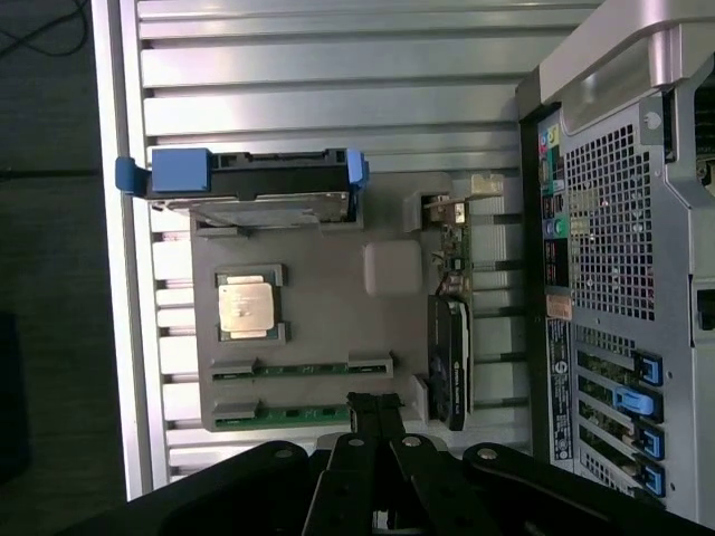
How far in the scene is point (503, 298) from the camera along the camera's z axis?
1.244ft

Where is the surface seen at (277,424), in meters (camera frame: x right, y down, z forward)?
(-0.063, 0.121, 0.350)

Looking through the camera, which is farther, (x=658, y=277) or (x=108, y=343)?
(x=108, y=343)

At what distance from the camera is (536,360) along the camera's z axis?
14.51 inches

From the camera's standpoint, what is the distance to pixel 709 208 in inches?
8.18

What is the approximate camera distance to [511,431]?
0.381 m

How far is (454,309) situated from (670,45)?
0.600 feet

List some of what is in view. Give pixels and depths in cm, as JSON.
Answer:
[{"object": "grey fixture", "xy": [325, 318], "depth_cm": 36.5}, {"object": "ram", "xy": [285, 417], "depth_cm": 35.3}]

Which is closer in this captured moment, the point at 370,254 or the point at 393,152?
the point at 370,254

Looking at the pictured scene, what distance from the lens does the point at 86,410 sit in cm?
120.6

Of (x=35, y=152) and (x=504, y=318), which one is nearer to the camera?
(x=504, y=318)

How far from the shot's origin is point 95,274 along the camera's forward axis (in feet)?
3.932

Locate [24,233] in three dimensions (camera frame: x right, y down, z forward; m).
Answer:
(-0.914, -0.108, 1.195)

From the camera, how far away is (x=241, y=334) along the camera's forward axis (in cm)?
35.1

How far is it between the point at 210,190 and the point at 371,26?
0.245 m

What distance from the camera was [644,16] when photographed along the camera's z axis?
0.697ft

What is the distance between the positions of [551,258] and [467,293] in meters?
0.099

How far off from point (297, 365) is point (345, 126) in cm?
20.4
